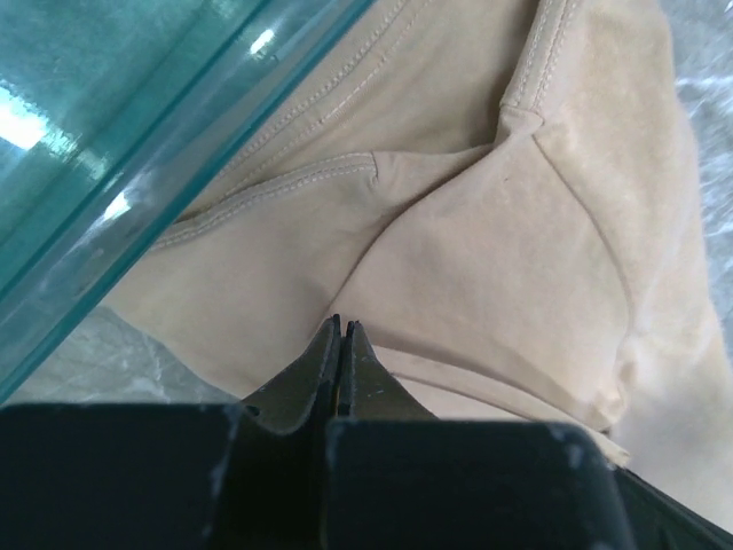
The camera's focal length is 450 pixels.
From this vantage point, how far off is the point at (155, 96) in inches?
5.8 inches.

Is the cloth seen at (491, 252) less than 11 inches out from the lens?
Yes.

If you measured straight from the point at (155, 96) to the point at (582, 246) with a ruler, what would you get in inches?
7.9 inches.

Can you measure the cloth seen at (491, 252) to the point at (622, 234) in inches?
2.8 inches.

